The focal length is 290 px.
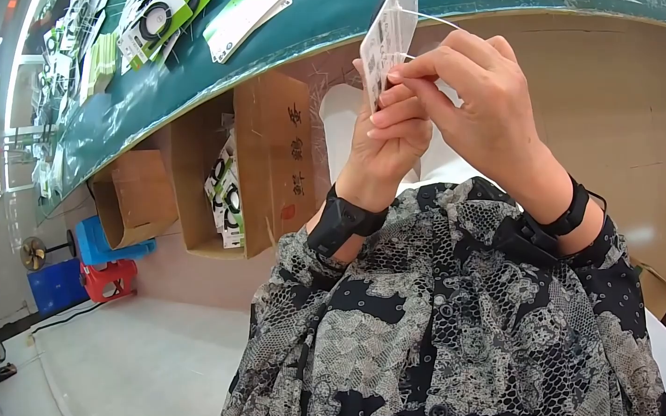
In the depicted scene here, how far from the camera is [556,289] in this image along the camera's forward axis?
0.187 metres

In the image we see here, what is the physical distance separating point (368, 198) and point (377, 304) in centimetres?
10.9

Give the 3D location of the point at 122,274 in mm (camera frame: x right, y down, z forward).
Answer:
(-1925, 588, 2023)

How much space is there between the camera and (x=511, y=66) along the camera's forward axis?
0.149m

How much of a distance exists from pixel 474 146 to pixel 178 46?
60.9 centimetres

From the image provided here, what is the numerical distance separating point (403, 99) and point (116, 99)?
830mm

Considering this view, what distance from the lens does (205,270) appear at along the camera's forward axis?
169.5 centimetres

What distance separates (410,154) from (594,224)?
8.13 inches

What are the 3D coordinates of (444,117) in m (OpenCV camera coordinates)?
(0.077, -0.064, 0.183)

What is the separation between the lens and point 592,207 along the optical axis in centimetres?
20.3

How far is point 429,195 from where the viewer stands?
1.281 feet

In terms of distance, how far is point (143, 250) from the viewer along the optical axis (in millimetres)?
1648

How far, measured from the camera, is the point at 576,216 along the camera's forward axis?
0.599 feet

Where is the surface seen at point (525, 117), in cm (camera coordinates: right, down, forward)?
(13.0, -6.3, 15.7)

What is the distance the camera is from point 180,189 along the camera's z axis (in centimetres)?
91.8

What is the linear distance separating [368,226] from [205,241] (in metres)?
0.856

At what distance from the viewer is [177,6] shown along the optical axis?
1.309ft
